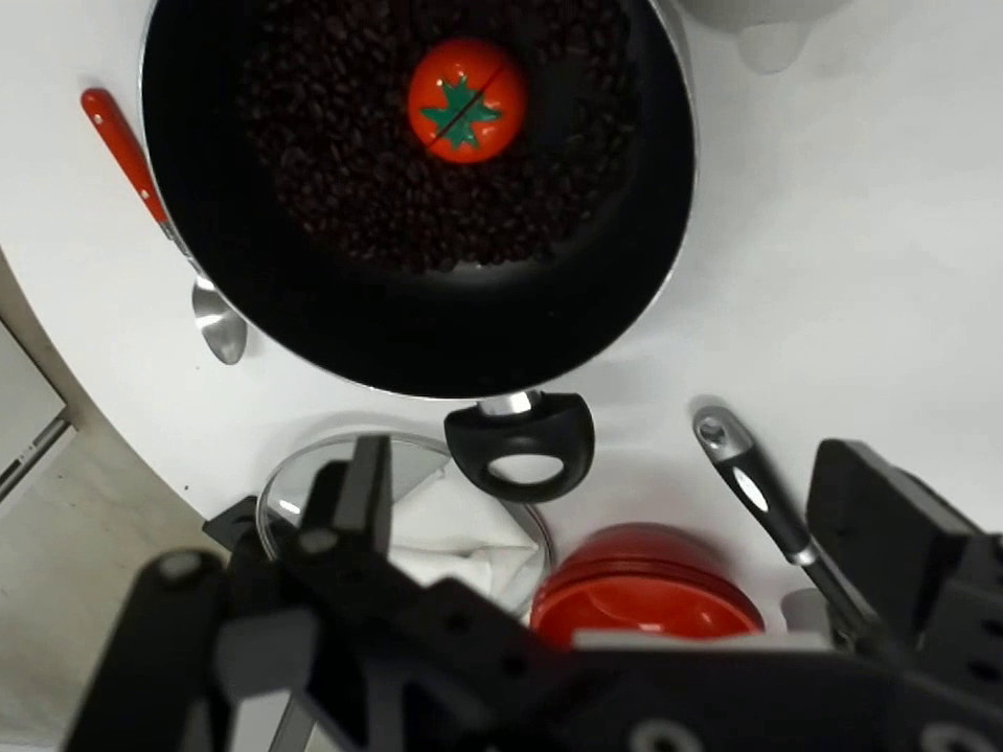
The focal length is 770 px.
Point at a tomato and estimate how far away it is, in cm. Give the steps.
Location: (469, 85)
Endpoints: (409, 93), (525, 108)
Size in pixels = sqrt((525 - 409)^2 + (108 - 93)^2) = 117 px
Actual size ≈ 5.9 cm
Distance = focal length * actual size / size in pixels = 770 * 5.9 / 117 = 38.8 cm
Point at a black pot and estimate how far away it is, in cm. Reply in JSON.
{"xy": [474, 333], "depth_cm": 44.7}
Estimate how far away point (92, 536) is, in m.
1.862
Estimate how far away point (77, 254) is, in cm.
54.9
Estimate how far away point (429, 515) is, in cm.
59.8
